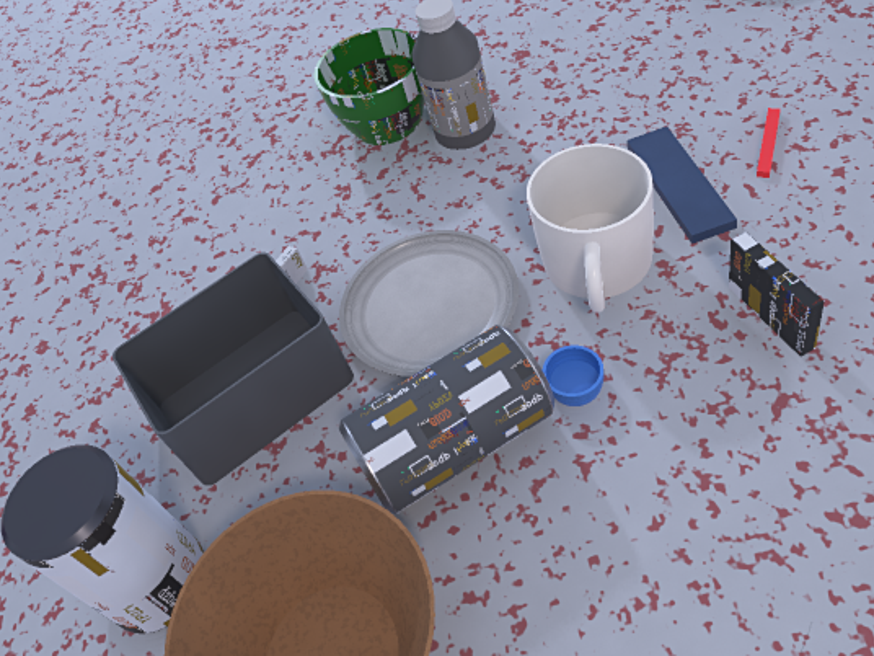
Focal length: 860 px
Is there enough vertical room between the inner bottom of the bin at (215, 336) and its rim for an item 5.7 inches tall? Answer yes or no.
no
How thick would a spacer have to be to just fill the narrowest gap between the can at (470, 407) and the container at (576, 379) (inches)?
0.2 inches
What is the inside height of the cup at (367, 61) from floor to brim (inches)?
2.5 inches
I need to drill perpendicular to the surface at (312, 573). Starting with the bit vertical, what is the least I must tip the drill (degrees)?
58°
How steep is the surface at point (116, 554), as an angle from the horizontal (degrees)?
90°
